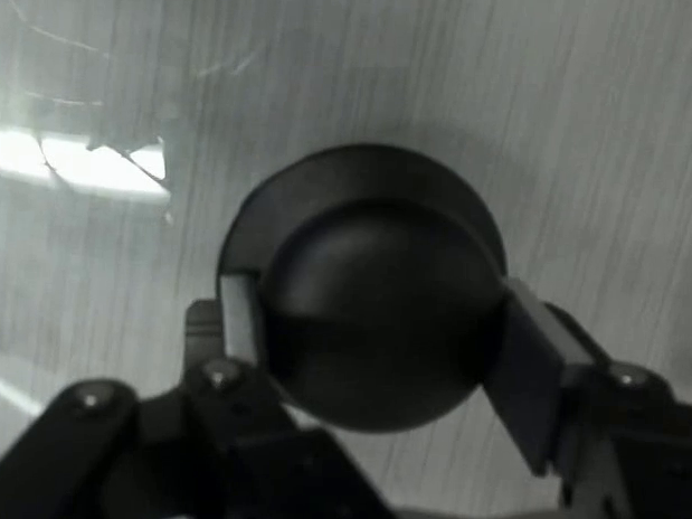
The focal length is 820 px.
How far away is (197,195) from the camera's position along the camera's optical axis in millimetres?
201

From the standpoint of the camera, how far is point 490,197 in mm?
212

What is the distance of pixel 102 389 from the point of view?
0.372 ft

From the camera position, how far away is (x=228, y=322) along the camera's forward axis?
0.474ft

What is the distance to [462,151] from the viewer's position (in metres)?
0.21

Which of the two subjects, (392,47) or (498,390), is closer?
(498,390)

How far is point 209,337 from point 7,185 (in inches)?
3.18

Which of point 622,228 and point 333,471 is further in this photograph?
point 622,228

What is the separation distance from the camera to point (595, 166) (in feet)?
0.70

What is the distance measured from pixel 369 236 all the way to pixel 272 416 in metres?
0.05

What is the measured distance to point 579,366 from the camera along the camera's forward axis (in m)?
0.14

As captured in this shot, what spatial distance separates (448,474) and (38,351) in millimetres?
116

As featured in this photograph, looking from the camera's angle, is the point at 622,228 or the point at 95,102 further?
the point at 622,228

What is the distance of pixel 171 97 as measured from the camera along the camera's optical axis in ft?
0.63

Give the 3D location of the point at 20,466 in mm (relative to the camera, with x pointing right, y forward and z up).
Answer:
(-40, 98, -26)

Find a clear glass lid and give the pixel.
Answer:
[284, 57]

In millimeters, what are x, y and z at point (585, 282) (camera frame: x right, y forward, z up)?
(60, 223, -6)

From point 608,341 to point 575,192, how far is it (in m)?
0.04
